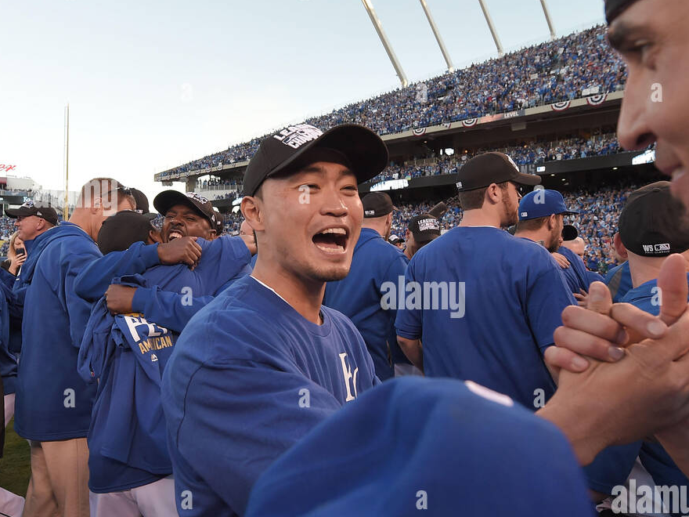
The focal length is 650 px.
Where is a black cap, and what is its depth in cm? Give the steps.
Position in the image: (313, 139)
Edges: (250, 160), (386, 146)
Size in pixels = √((386 - 250)² + (160 - 146)²) = 137 px
True size ≈ 25.4 cm
Distance from the camera = focal length × true size / size in pixels = 650 × 25.4 / 137 = 120.5 cm
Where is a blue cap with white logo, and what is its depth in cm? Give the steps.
Position in the image: (543, 204)
Edges: (518, 207), (575, 210)
Size in pixels = √((575 - 518)² + (210 - 207)²) = 57 px
True size ≈ 20.9 cm
Distance from the camera = focal length × true size / size in pixels = 650 × 20.9 / 57 = 238.3 cm
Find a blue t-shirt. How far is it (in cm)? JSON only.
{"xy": [226, 454], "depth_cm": 81.4}
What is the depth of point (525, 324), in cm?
173.2
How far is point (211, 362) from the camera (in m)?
0.859
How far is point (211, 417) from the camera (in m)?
0.836
